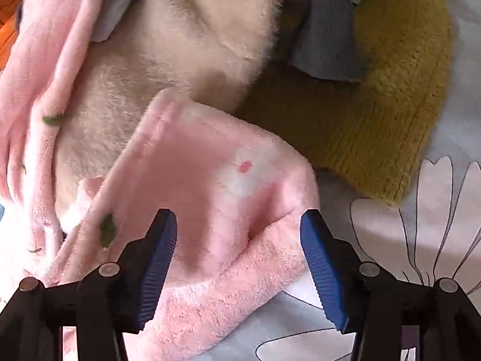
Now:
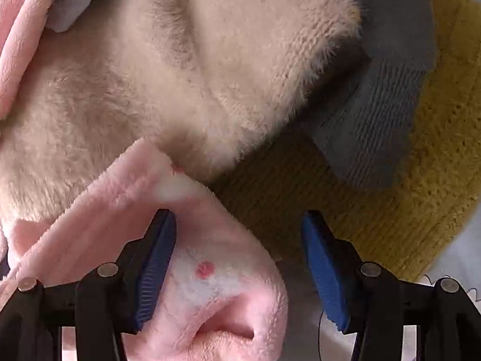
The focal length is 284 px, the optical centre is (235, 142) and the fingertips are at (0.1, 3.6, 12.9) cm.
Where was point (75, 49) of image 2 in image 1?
[116, 49]
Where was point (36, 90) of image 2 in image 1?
[88, 85]
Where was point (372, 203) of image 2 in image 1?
[359, 109]
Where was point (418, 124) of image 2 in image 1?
[377, 48]
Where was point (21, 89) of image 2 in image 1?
[75, 88]
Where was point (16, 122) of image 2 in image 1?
[73, 115]
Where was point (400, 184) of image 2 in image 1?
[375, 91]
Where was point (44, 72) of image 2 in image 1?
[94, 71]
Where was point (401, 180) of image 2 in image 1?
[376, 87]
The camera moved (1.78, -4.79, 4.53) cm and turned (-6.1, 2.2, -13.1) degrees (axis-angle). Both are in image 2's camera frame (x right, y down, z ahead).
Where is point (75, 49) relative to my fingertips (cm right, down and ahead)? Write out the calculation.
Same point in image 1: (116, 49)
Lens distortion: too large to triangulate
Estimated depth ≈ 14.0 cm
Right of the camera ≈ -9.3 cm
Down from the camera ≈ -5.4 cm
Offset = (right, down, depth) - fingertips = (-9.3, -5.4, 14.0) - (0.1, 3.6, 12.9) = (-9.4, -9.0, 1.1) cm
Between the fingers? no
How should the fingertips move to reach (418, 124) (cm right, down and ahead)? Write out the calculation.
Same point in image 1: (377, 48)
Lens distortion: too large to triangulate
Estimated depth ≈ 13.8 cm
Right of the camera ≈ 10.5 cm
Down from the camera ≈ -1.1 cm
Offset = (right, down, depth) - fingertips = (10.5, -1.1, 13.8) - (0.1, 3.6, 12.9) = (10.4, -4.7, 0.9) cm
Between the fingers? no
